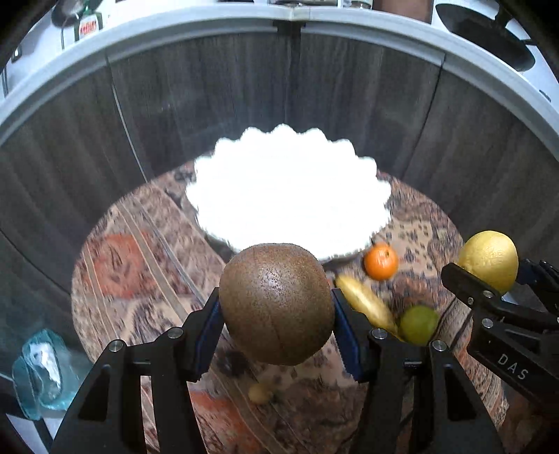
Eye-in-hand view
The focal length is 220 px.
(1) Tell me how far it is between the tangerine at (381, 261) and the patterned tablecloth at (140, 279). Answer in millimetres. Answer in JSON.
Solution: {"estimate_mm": 320}
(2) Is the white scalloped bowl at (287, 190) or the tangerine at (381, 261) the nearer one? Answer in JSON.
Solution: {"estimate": "tangerine"}
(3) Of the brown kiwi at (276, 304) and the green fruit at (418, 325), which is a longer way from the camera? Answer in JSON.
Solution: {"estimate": "green fruit"}
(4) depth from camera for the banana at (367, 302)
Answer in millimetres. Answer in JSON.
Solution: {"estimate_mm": 221}
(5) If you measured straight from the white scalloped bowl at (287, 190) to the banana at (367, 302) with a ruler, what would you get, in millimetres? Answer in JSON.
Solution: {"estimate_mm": 216}
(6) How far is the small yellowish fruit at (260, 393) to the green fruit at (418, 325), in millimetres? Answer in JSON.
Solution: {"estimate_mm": 182}
